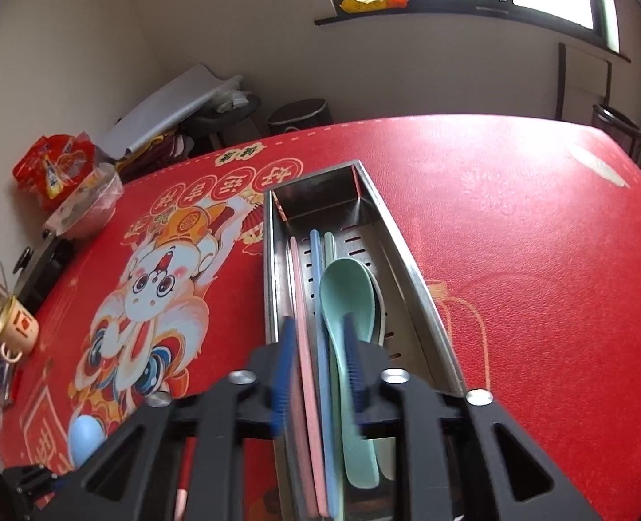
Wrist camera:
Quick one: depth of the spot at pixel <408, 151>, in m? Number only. 0.317
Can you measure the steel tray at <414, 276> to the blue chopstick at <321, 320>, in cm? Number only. 6.7
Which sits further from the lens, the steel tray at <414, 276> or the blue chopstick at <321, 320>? blue chopstick
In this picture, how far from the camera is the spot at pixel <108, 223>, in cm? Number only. 45.8
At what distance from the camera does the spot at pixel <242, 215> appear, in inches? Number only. 12.3
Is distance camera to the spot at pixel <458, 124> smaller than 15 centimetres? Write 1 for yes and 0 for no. 0
